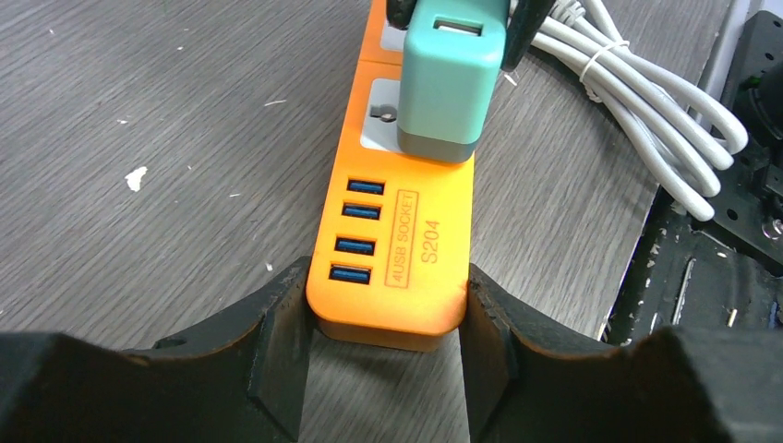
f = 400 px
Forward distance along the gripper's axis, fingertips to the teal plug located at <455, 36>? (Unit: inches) 0.7 in
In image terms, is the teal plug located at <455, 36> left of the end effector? Nope
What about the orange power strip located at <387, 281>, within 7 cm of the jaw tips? Yep
